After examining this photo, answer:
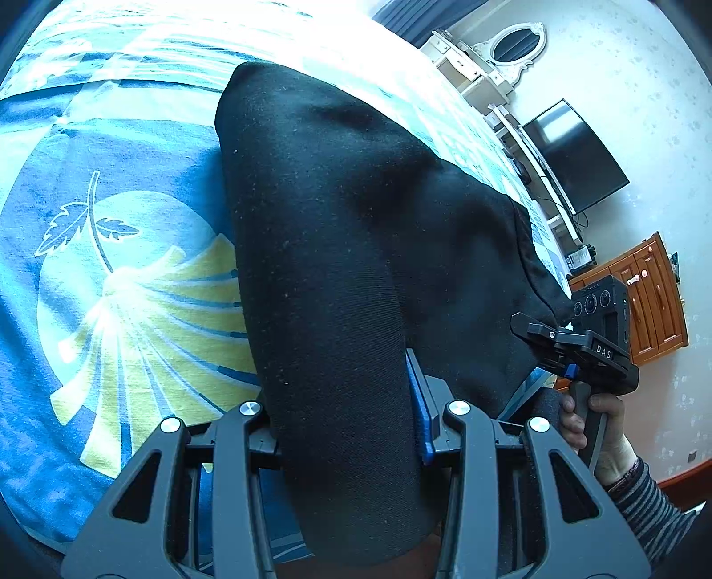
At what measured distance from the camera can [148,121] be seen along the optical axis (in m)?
0.12

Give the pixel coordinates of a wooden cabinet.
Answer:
[650,299]

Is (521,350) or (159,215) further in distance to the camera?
(521,350)

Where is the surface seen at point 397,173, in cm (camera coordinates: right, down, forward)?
(2.7, -7.2, 16.1)

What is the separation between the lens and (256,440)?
0.07 m

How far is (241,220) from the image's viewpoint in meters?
0.09

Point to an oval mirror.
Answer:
(519, 45)

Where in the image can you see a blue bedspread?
(134,147)

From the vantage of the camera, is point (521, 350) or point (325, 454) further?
point (521, 350)

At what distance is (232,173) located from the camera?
0.318 feet

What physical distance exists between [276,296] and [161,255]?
71mm

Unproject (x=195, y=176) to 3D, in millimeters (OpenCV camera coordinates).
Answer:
(-90, -63, 126)

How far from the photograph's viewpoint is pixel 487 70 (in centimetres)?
174.8

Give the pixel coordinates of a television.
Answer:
(579, 156)

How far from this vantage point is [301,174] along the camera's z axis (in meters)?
0.10

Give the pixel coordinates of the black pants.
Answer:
[338,232]

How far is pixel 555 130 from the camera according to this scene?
1364 millimetres

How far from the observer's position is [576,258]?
1.34 metres

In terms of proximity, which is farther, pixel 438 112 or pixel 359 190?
pixel 438 112

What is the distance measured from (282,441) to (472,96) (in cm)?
255.9

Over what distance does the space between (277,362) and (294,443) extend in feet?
0.08

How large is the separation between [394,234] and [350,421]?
0.354ft
